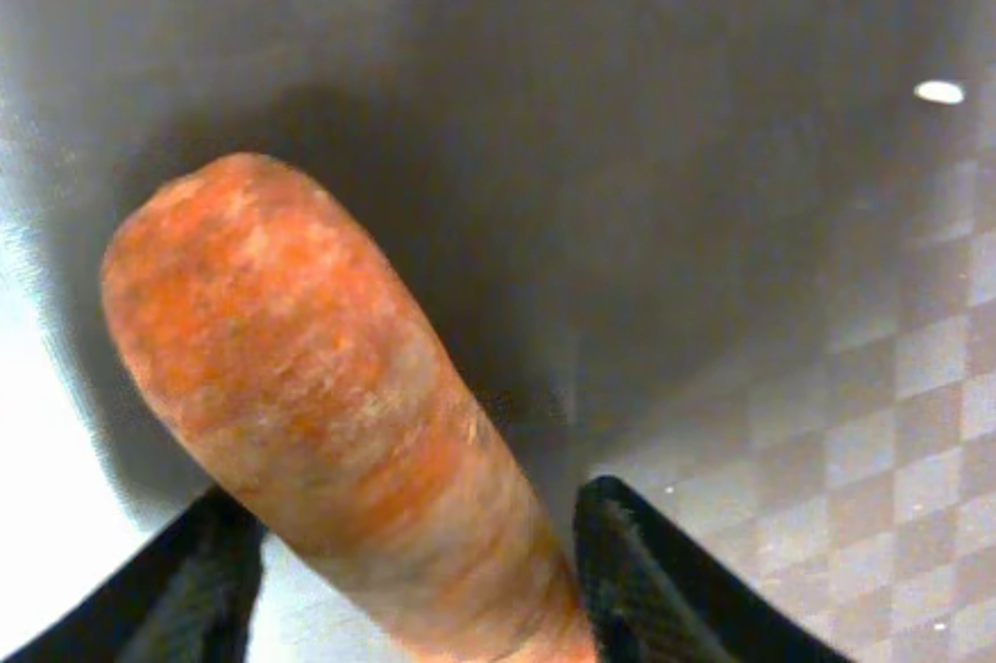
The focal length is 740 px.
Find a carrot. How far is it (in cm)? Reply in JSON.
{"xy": [284, 357], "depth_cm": 6.4}
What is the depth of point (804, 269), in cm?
10.3
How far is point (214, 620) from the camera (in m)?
0.080
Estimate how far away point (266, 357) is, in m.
0.064
